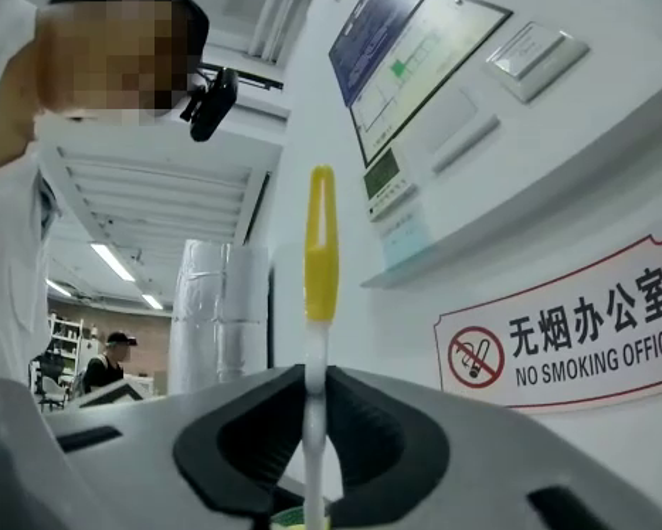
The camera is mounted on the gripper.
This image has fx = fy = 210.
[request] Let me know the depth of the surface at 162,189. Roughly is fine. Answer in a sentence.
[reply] The surface at 162,189 sits about 63 inches away.
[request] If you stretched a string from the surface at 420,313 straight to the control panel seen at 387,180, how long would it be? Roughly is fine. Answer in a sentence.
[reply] It comes to 7 inches.
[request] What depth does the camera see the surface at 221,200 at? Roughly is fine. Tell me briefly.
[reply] Roughly 75 inches from the viewpoint.
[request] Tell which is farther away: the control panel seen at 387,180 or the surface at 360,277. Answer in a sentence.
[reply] The surface at 360,277 is further.
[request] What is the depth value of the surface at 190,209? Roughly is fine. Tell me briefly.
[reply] Around 76 inches.
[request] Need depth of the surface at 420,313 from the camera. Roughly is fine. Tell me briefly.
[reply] Estimated at 11 inches.
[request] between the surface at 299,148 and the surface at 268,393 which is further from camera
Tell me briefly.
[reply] The surface at 299,148, I'd say.
